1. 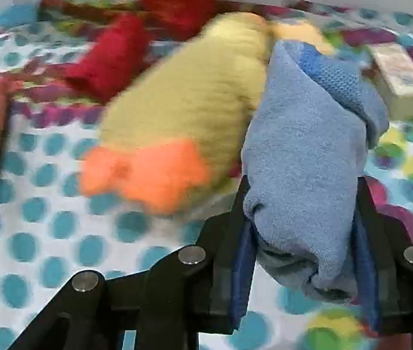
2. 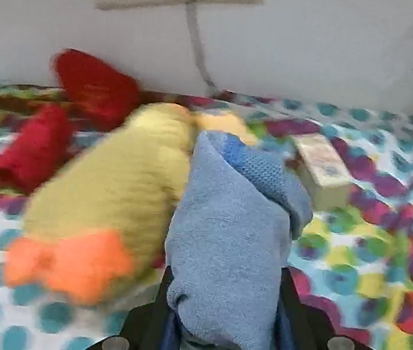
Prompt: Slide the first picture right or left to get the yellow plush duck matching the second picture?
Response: left

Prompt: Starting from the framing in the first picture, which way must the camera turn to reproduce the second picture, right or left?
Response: right

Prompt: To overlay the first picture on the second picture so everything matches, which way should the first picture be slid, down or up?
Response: down

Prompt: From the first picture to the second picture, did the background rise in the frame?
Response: no

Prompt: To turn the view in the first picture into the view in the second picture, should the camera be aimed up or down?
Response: up

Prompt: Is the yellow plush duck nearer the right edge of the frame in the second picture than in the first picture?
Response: no

